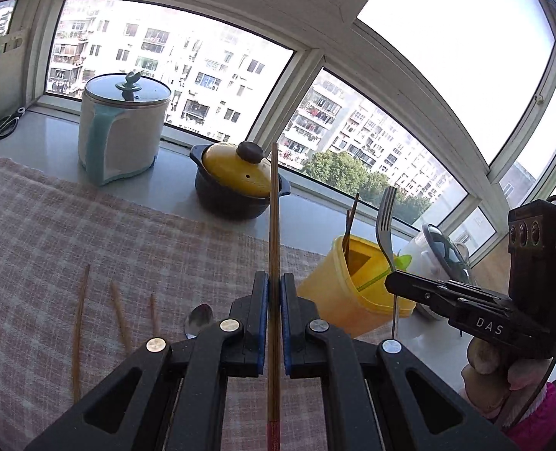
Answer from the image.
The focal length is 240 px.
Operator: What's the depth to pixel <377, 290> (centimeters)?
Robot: 34.5 cm.
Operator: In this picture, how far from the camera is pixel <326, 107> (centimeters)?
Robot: 51.8 cm.
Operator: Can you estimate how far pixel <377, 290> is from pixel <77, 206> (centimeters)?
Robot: 49.2 cm.
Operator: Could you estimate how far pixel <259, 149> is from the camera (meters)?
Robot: 0.405 m.
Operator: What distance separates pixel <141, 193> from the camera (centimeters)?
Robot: 36.0 cm.
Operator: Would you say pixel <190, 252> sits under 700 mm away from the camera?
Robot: Yes.
